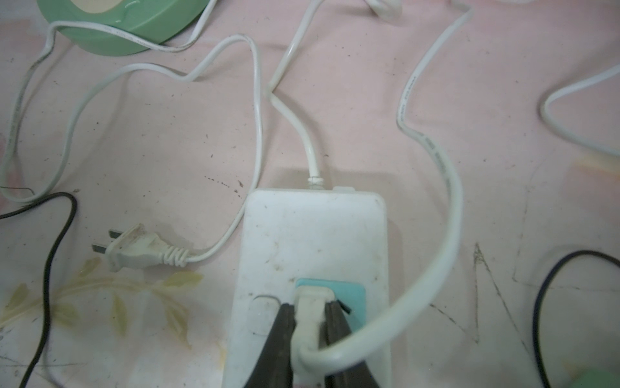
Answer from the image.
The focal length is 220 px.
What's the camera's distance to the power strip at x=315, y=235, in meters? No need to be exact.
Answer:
0.11 m
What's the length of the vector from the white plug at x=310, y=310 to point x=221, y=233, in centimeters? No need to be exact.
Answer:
9 cm
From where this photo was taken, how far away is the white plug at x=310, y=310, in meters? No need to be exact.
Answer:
0.09 m
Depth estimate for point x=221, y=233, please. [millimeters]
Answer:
151 mm
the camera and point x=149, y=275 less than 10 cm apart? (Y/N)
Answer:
N
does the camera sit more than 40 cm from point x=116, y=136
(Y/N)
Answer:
N
